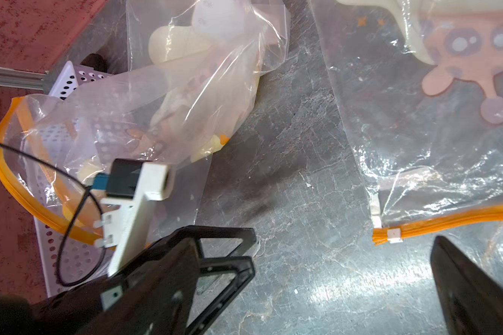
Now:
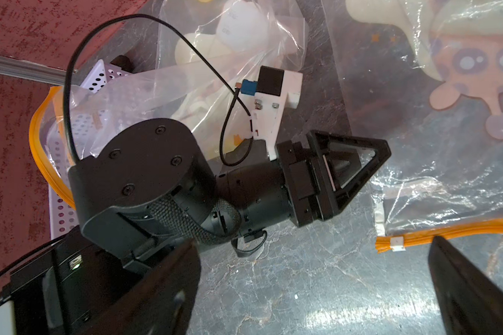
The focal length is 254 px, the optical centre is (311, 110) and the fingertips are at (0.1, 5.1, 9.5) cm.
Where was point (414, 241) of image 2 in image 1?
[411, 233]
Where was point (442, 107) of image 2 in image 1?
[435, 92]
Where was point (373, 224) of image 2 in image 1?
[369, 216]
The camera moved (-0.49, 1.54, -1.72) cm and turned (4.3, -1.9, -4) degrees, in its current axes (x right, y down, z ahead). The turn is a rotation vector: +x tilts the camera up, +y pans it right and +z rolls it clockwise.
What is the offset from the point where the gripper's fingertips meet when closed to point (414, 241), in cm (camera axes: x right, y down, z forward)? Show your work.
Same point in image 1: (411, 233)
Lens distortion: small
Without the rotation = (411, 233) rotated by (-4.3, 1.9, 4) degrees = (415, 267)
Disparity in y = 267 - 241 = 26 px
Pixels from centre = 267 - 110 = 157 px
Depth = (focal length * move down - pixels from centre * move ahead) / disparity = (254 * 1.54 - 157 * (-1.72)) / 26 = (391.16 - (-270.04)) / 26 = 661.2 / 26 = 25.4 cm
Right of the camera ≈ 10.3 cm
Down from the camera ≈ 12.3 cm
From the fingertips = (right, down, depth) - fingertips = (10.3, 12.3, 25.4) - (0.1, 5.1, 9.5) = (10.2, 7.2, 15.9) cm
Would closing now pinch that exact spot? no
